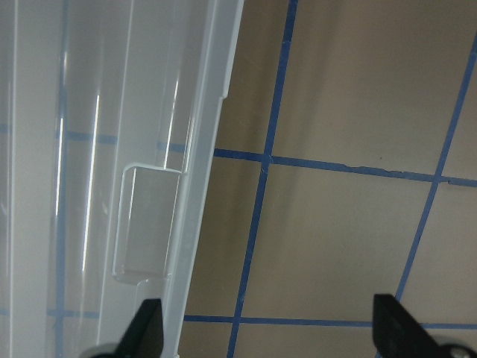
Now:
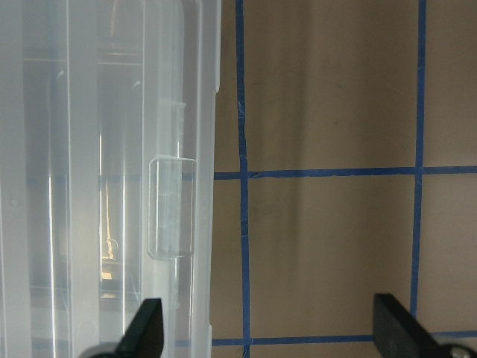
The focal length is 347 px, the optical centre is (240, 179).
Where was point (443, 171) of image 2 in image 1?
[291, 163]
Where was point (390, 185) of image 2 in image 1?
[234, 170]
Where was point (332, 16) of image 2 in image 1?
out of view
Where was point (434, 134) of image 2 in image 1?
[288, 121]
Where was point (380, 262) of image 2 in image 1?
[213, 247]
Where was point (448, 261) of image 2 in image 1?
[283, 253]
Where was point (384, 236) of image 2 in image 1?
[221, 221]
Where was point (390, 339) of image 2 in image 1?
on the gripper
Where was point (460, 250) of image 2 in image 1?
[297, 244]
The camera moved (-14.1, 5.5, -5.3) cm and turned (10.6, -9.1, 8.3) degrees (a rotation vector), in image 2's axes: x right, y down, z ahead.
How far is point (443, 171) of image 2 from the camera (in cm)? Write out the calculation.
Match in image 1: (291, 163)
Lens distortion: small
Corrected for the turn = (291, 163) rotated by (-10.6, 9.1, -8.3) degrees = (351, 216)
Parallax in x = 351 - 443 = -92 px
Pixels from centre = 351 - 240 = 111 px
Depth = (focal length * move right - pixels from centre * move ahead) / parallax = (347 * (-14.1) - 111 * (-5.3)) / (-92) = (-4892.7 - (-588.3)) / (-92) = -4304.4 / (-92) = 46.8 cm
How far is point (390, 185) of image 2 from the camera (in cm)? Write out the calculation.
Match in image 1: (234, 170)
Lens distortion: small
Corrected for the turn = (234, 170) rotated by (-10.6, 9.1, -8.3) degrees = (293, 232)
Parallax in x = 293 - 390 = -97 px
Pixels from centre = 293 - 240 = 53 px
Depth = (focal length * move right - pixels from centre * move ahead) / parallax = (347 * (-14.1) - 53 * (-5.3)) / (-97) = (-4892.7 - (-280.9)) / (-97) = -4611.8 / (-97) = 47.5 cm
